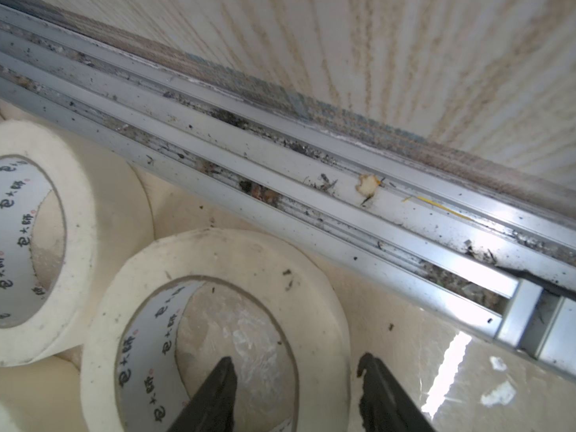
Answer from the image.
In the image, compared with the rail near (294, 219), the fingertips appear lower.
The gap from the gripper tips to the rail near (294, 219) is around 3 inches.
